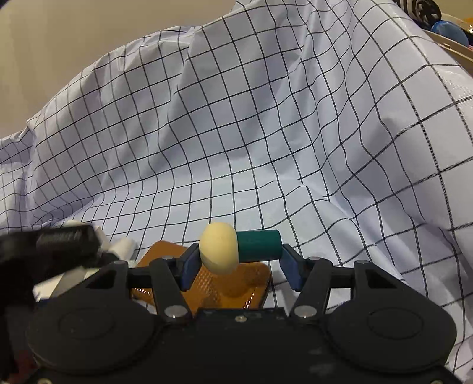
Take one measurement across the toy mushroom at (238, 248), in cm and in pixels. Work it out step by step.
Physical size ≈ 4.8 cm
Endpoints: (199, 248), (281, 248)
Apparent size = 281 − 199 = 82 px
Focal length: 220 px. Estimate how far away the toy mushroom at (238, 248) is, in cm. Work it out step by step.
Depth = focal length × physical size / apparent size = 220 × 4.8 / 82 = 12.9 cm
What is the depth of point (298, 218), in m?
0.247
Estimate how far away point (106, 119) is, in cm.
33.1
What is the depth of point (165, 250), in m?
0.241
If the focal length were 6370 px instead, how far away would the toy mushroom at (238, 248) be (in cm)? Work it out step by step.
Depth = focal length × physical size / apparent size = 6370 × 4.8 / 82 = 372.9 cm
